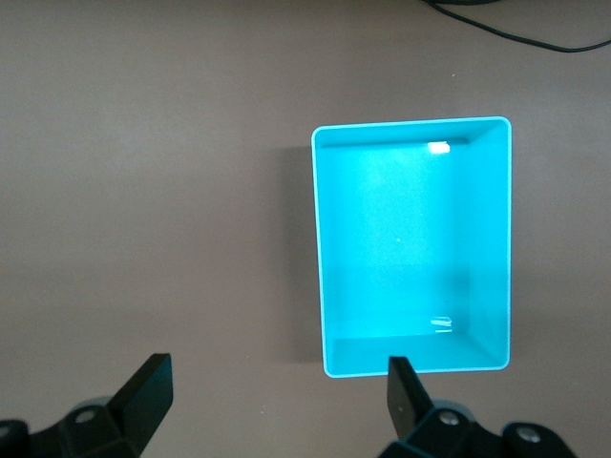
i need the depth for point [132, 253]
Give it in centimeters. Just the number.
56.4
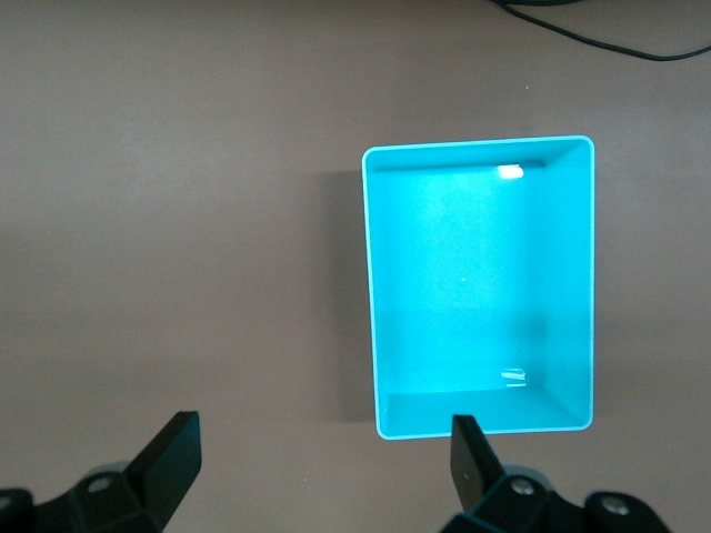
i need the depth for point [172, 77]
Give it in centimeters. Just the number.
53.2
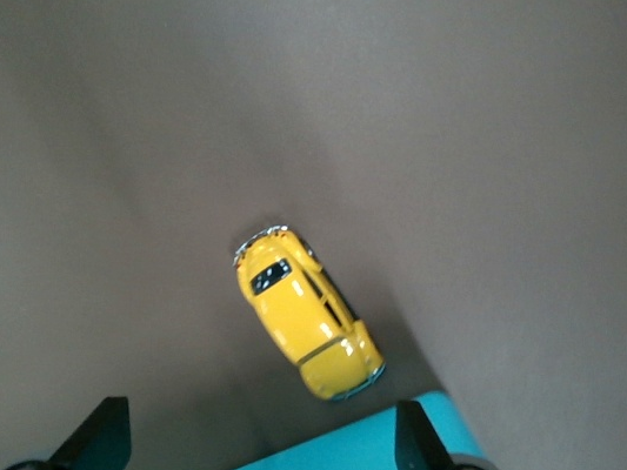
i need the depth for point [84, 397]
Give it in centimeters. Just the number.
30.6
